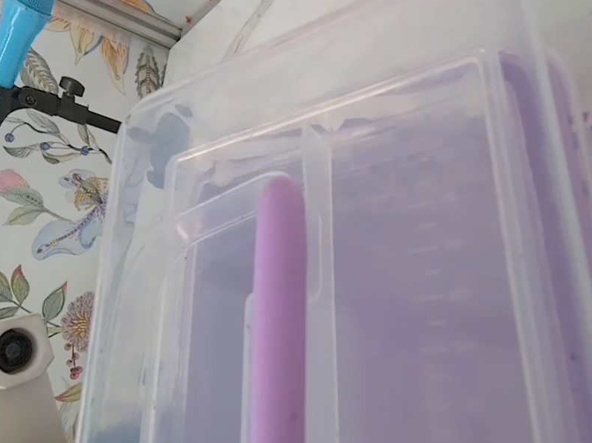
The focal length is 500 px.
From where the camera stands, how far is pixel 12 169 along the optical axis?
711 mm

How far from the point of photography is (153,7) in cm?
77.7

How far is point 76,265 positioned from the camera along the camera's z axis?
0.76m

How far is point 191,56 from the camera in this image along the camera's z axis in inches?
27.20

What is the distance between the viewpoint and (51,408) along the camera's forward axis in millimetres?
259

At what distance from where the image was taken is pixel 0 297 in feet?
2.29
